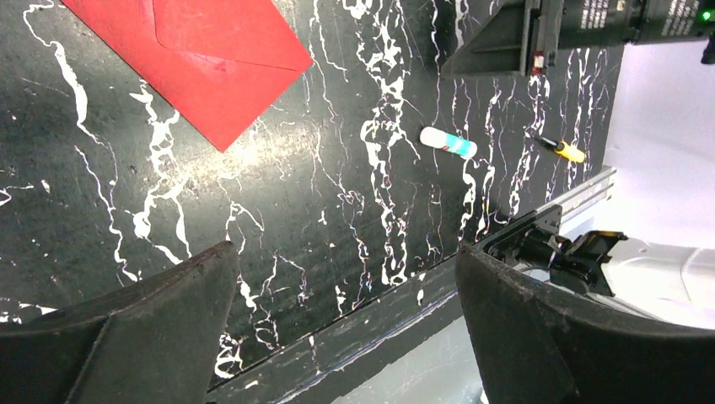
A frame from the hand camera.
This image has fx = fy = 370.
Please say if the glue stick at column 435, row 138 is on the left or right of the tool.
[A] right
[B] left
[A] right
So how far away from us is the glue stick at column 435, row 138 in this picture?
[A] 408 millimetres
[B] 216 millimetres
[A] 408 millimetres
